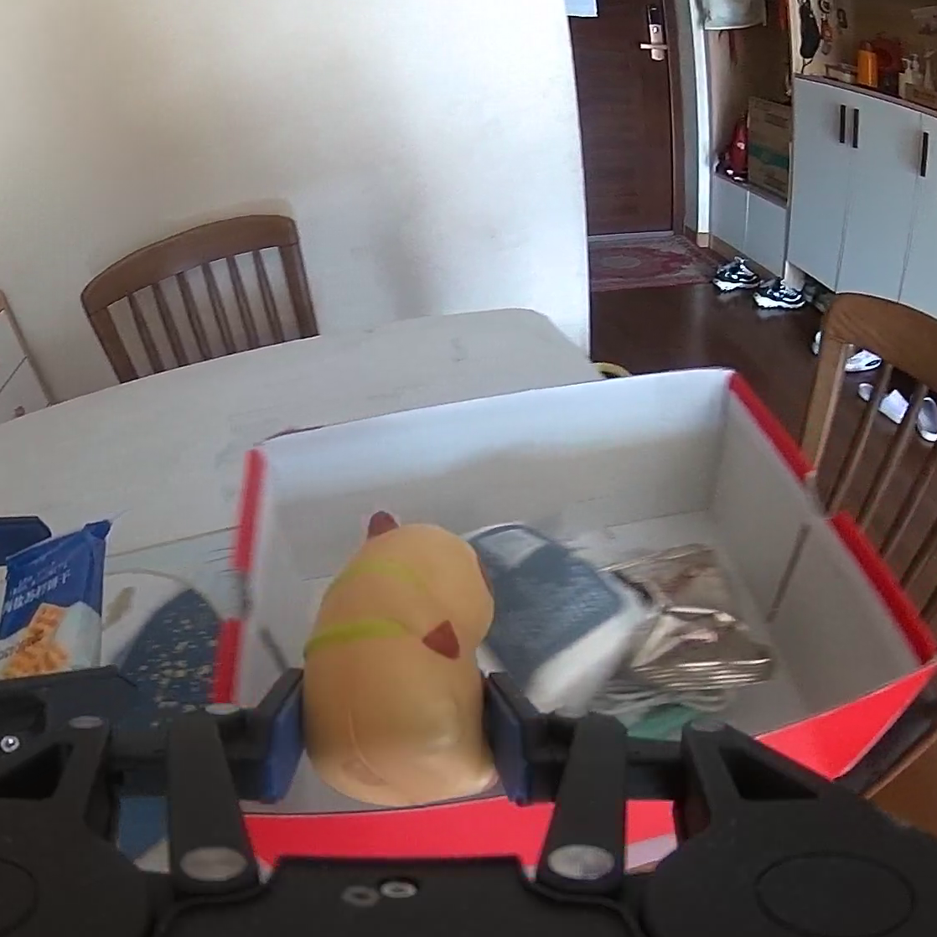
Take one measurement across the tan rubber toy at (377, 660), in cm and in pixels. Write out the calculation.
Physical span ≈ 3.4 cm
Opposite edges: (304, 662), (477, 658)
Span in the image = √((477 - 304)² + (662 - 658)²) = 173 px
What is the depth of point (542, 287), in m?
1.241
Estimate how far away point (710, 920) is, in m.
0.044
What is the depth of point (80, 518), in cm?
48.9
